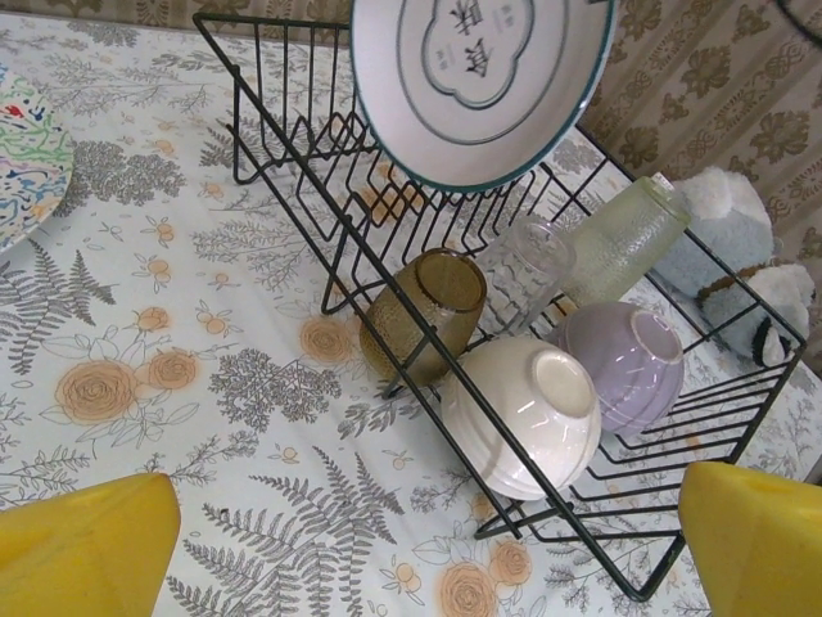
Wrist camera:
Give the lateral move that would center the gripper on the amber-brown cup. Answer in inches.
right: 0.6 inches
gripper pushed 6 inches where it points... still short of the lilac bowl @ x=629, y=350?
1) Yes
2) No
1
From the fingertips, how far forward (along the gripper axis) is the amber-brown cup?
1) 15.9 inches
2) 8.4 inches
2
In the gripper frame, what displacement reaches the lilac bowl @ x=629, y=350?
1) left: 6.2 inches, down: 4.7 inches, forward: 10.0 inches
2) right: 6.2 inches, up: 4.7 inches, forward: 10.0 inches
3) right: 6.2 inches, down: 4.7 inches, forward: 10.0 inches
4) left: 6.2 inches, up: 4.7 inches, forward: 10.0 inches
3
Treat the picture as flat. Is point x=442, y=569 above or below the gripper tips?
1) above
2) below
2
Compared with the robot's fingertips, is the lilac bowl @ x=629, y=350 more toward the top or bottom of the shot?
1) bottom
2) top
2
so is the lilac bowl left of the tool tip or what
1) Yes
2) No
2
